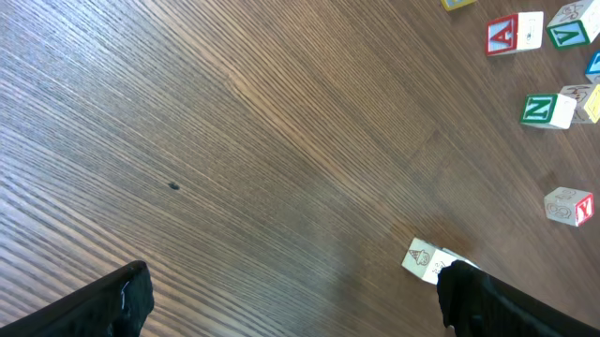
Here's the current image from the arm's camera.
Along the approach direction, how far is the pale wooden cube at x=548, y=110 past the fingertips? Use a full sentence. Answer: The gripper's remaining advance to be level with the pale wooden cube at x=548, y=110 is 215 millimeters.
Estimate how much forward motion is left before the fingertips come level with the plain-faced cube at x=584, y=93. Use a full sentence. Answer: The forward offset of the plain-faced cube at x=584, y=93 from the gripper's fingertips along the gripper's axis is 239 millimeters.
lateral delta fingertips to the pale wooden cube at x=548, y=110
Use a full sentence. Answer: The lateral shift required before the jaws line up with the pale wooden cube at x=548, y=110 is 239 millimeters right.
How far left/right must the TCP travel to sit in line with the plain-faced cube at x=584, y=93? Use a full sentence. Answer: Lining my fingers up with the plain-faced cube at x=584, y=93 takes a sideways move of 289 millimeters right.
